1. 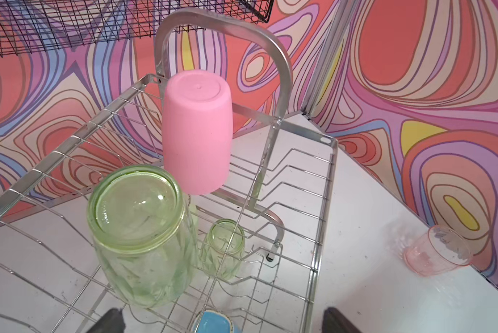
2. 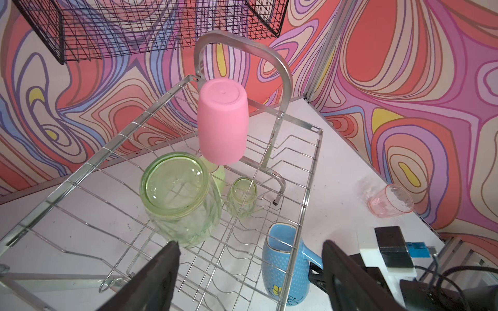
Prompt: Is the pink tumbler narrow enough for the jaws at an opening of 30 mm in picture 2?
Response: No

